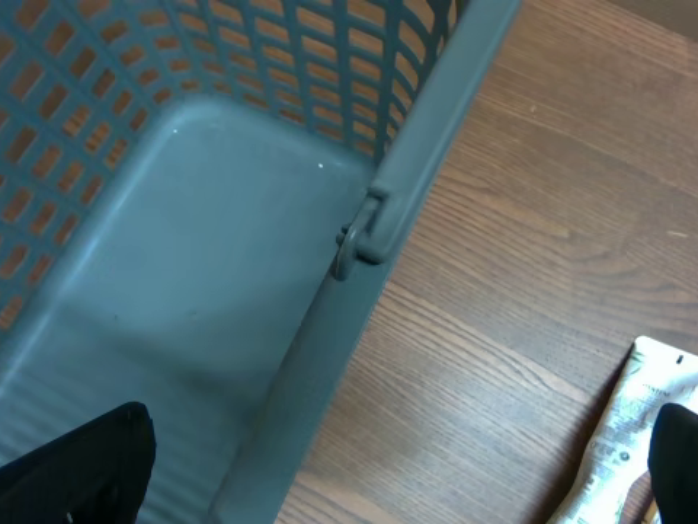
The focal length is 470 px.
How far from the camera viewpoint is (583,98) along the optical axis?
44.7cm

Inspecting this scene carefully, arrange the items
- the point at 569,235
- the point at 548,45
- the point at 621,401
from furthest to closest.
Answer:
the point at 548,45
the point at 569,235
the point at 621,401

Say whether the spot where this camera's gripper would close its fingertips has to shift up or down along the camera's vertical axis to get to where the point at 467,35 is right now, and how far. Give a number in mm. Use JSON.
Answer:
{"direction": "up", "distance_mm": 108}

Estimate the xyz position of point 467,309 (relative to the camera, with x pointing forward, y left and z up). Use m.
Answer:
(0.403, -0.104, -0.041)

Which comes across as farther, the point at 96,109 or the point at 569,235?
the point at 569,235

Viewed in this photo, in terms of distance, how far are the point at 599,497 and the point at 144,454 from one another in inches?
13.69

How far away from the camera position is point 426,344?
39.9 centimetres

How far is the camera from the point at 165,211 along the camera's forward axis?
42.2 cm

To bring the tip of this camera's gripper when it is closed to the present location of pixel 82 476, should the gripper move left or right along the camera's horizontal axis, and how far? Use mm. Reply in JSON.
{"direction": "left", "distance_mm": 50}

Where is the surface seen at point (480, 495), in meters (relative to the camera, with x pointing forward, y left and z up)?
(0.364, -0.105, -0.185)

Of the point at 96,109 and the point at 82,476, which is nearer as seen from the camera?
the point at 82,476

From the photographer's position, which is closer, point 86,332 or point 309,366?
point 309,366

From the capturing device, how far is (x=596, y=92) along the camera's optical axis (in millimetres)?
448

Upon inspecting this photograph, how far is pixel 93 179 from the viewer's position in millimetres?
403

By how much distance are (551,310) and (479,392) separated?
9.6 cm

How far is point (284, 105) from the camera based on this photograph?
0.405 meters

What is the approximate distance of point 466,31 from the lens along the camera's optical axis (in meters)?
0.152

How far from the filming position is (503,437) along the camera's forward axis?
0.373 meters

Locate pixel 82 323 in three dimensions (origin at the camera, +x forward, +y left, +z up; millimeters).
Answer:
(402, 214, -50)

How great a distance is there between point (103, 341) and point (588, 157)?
1.493 feet

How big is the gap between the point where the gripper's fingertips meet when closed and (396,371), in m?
0.308

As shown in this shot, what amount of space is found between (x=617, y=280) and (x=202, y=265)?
360 millimetres

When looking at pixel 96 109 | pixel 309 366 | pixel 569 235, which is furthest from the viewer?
pixel 569 235

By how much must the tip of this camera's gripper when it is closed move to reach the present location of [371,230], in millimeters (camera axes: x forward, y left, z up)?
(41, 2, 43)

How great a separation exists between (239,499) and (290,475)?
0.046ft

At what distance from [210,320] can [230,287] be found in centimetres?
3.1

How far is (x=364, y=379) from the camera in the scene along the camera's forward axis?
396 mm
